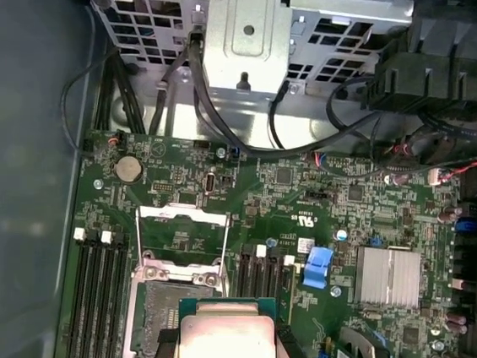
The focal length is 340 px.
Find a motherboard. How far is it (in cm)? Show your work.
Position in the image: (350, 252)
Edges: (67, 254), (450, 288)
Apparent size = sqrt((450 - 67)**2 + (288 - 254)**2) = 385 px
Physical size ~ 30.0 cm
Depth = focal length * physical size / apparent size = 340 * 30.0 / 385 = 26.5 cm
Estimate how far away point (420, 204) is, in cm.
26.5
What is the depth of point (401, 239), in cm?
26.2
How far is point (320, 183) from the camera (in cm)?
26.7
